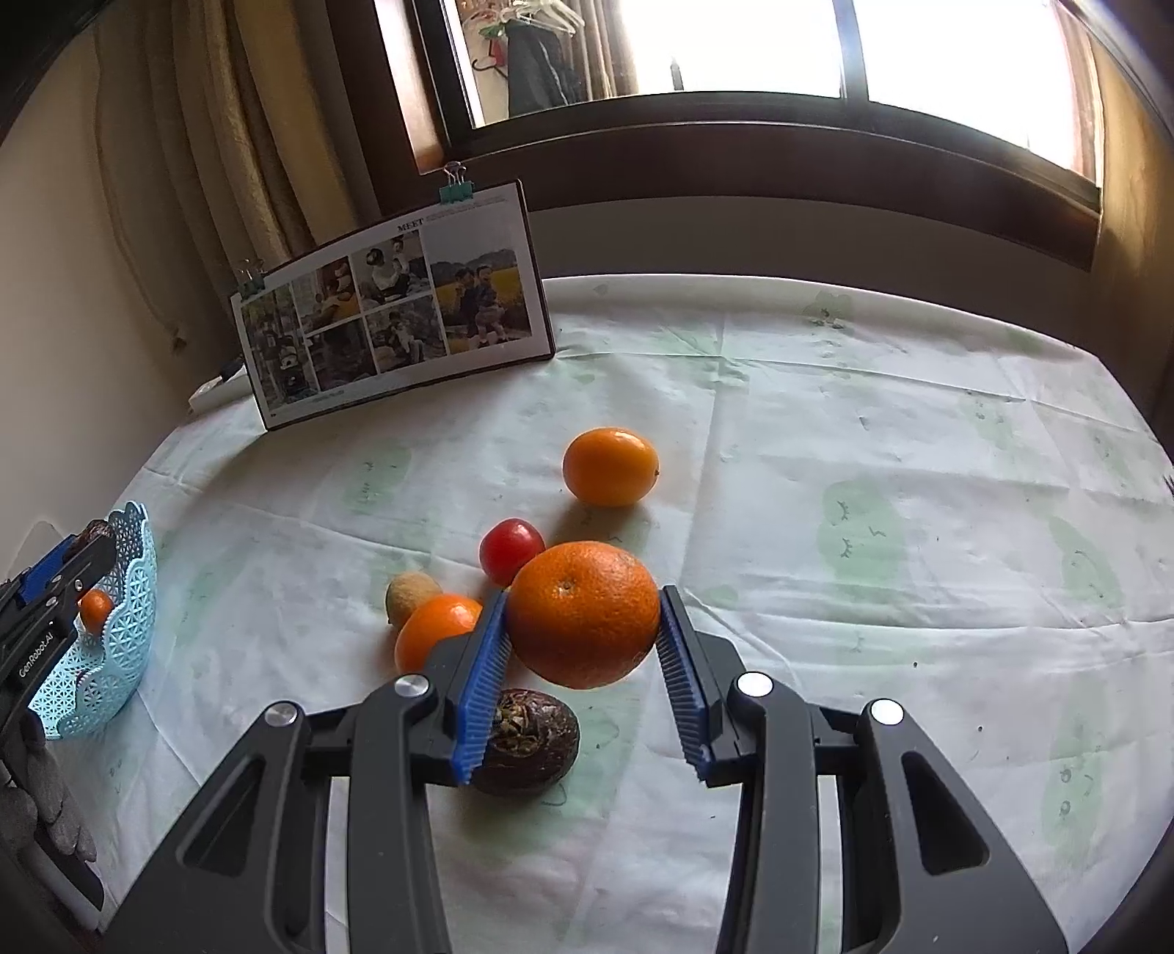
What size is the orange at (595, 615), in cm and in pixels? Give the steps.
Actual span ≈ 3.7 cm
Edges: (505, 615), (659, 615)
Apparent span = 659 − 505 = 154 px
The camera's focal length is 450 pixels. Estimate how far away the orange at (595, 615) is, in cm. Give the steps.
Depth = focal length × actual span / apparent span = 450 × 3.7 / 154 = 10.8 cm
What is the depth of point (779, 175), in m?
0.473
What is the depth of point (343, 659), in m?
0.177
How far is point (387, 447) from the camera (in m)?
0.294
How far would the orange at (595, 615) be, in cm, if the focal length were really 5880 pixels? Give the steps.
Depth = focal length × actual span / apparent span = 5880 × 3.7 / 154 = 141.3 cm
